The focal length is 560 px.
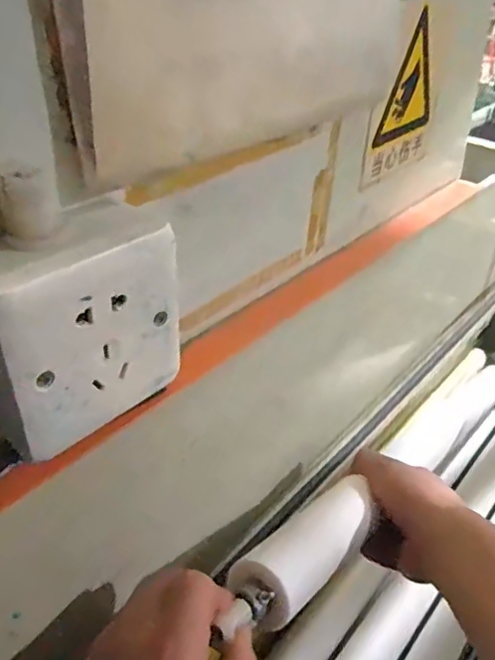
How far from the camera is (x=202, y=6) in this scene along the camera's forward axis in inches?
9.66

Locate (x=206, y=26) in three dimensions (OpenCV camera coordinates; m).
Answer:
(-0.018, -0.131, 0.251)

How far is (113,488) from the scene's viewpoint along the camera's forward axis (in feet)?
1.02

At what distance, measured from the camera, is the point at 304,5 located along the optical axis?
0.29 meters

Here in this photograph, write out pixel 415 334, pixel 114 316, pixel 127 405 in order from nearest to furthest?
pixel 114 316, pixel 127 405, pixel 415 334

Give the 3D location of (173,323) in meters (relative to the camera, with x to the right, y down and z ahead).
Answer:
(-0.035, -0.003, 0.271)

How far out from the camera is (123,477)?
31.2 centimetres

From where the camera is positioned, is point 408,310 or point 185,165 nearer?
point 185,165

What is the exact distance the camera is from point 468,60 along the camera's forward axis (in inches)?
20.64

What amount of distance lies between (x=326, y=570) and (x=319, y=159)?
28.4 centimetres

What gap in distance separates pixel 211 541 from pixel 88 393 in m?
0.24

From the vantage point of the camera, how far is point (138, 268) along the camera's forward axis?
0.24 m

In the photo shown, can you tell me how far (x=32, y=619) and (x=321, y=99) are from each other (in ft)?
1.08

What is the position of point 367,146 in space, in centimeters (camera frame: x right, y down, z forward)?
(9.3, -14.1, 44.0)

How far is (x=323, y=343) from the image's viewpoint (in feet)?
1.51

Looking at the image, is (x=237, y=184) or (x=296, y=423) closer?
(x=237, y=184)

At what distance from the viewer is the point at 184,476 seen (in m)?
0.36

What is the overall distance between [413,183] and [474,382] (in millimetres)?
412

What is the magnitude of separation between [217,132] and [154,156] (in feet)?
0.13

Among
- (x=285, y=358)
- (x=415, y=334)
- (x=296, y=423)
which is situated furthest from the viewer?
(x=415, y=334)

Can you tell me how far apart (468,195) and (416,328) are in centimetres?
15.2

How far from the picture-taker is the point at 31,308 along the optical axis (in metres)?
0.20

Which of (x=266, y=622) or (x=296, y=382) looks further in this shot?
(x=296, y=382)
